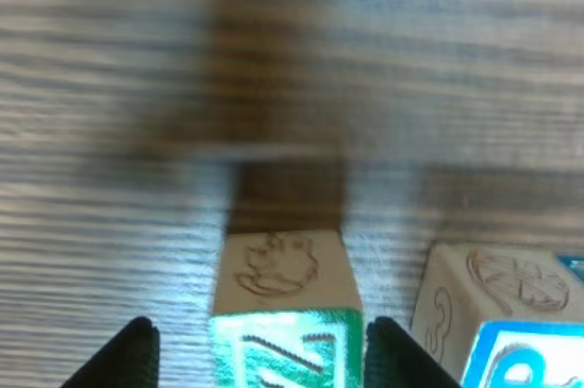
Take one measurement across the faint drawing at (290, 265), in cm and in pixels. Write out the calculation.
Physical size ≈ 1.5 cm
Opposite edges: (247, 265), (318, 265)
Size in pixels = 318 - 247 = 71 px
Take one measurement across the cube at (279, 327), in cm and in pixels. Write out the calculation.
Physical size ≈ 2.8 cm
Opposite edges: (212, 330), (361, 325)
Size in pixels = sqrt((361 - 212)^2 + (330 - 325)^2) = 149 px
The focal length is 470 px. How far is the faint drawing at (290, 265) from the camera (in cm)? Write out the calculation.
Distance = focal length * physical size / size in pixels = 470 * 1.5 / 71 = 9.9 cm
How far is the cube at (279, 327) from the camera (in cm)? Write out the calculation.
Distance = focal length * physical size / size in pixels = 470 * 2.8 / 149 = 8.8 cm
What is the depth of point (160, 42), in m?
0.10
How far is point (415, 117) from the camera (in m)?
0.10
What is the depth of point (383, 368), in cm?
8.1
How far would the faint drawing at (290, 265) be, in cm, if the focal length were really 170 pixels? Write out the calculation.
Distance = focal length * physical size / size in pixels = 170 * 1.5 / 71 = 3.6 cm
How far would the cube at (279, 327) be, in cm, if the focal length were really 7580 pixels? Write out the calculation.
Distance = focal length * physical size / size in pixels = 7580 * 2.8 / 149 = 142.4 cm
